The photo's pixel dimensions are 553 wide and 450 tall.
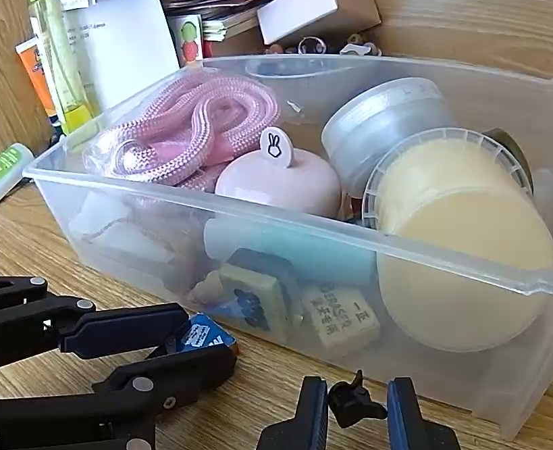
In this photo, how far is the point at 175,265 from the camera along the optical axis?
169 mm

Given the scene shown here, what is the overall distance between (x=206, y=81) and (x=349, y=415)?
213 millimetres

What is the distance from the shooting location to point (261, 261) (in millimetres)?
132

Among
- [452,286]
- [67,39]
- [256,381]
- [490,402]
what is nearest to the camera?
[452,286]

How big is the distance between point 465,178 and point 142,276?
15.6 centimetres

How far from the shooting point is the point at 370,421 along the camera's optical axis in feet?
0.44

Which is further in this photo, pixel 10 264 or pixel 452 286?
pixel 10 264

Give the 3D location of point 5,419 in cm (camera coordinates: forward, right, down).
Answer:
(8.3, -7.3, 4.5)

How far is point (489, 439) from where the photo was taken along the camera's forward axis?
4.60 inches

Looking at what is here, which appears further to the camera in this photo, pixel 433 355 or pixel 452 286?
pixel 433 355

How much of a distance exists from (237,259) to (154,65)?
0.26 m

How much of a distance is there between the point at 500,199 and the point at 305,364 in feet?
0.33

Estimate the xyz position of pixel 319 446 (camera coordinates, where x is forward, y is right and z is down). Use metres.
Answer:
(0.085, 0.009, 0.050)

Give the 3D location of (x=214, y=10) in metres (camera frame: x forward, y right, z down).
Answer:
(0.300, -0.055, -0.171)

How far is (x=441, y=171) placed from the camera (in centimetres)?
11.5

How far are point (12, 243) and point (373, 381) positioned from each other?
0.30 m

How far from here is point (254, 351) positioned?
170 mm

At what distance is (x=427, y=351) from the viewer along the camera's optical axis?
11.5cm

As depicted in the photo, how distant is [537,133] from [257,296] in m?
0.17

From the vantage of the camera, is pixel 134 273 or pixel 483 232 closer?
pixel 483 232

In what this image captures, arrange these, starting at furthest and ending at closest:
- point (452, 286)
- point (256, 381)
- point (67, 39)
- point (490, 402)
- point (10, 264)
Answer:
1. point (67, 39)
2. point (10, 264)
3. point (256, 381)
4. point (490, 402)
5. point (452, 286)

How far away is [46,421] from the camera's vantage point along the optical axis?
9.1 cm

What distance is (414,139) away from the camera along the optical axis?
0.15 metres
